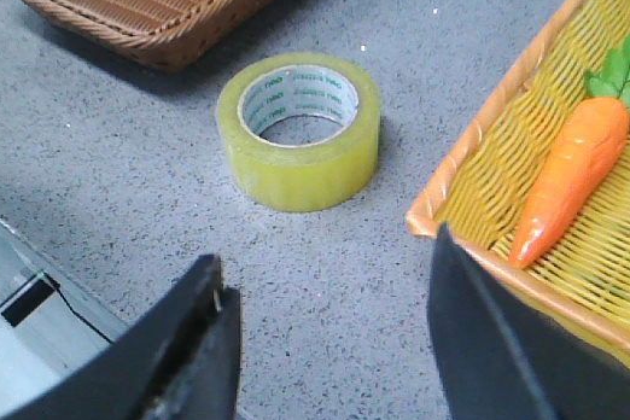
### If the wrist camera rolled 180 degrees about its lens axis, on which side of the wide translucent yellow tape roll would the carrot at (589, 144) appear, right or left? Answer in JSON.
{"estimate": "left"}

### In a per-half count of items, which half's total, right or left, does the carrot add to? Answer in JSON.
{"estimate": "right"}

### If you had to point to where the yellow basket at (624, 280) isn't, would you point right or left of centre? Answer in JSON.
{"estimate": "left"}

